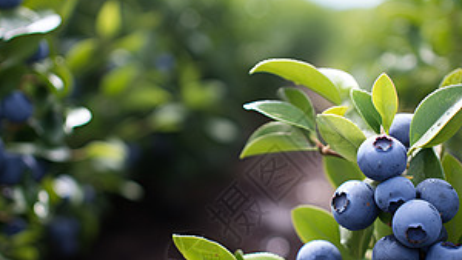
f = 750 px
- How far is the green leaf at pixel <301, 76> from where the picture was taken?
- 24.0 cm
